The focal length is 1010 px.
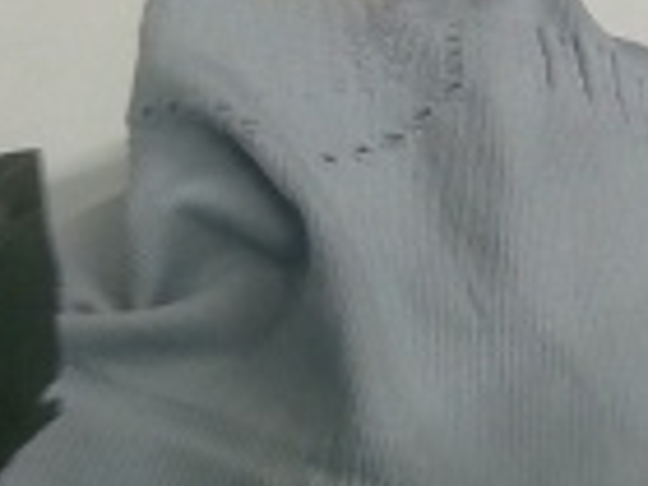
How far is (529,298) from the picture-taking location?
136 millimetres

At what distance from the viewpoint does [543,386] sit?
5.18 inches

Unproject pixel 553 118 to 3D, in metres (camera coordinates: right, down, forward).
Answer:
(0.035, -0.019, 0.152)

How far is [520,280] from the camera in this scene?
0.14 meters

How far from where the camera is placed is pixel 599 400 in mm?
132

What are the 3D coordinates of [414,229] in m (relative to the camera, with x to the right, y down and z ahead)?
(0.013, -0.002, 0.141)

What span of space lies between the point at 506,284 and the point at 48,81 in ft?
0.64

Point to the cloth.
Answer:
(432, 358)

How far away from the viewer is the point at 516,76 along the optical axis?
0.15 m

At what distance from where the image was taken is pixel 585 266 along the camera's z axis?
0.14 m

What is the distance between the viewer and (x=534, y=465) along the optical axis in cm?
12.8

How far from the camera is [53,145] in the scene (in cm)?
27.9
